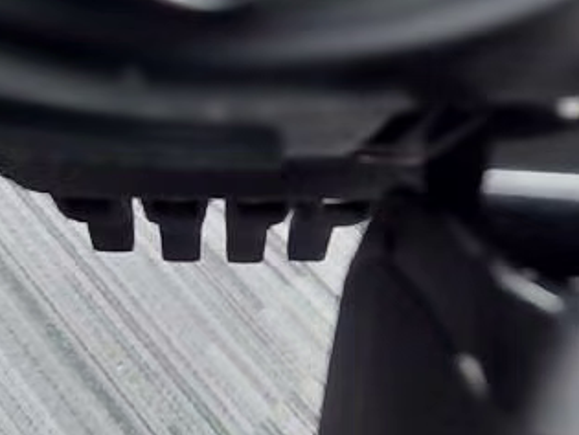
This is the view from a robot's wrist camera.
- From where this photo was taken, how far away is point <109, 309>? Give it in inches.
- 23.4 inches
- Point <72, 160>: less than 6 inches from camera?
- Yes
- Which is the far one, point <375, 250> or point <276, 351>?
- Point <276, 351>
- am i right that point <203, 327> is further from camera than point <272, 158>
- Yes
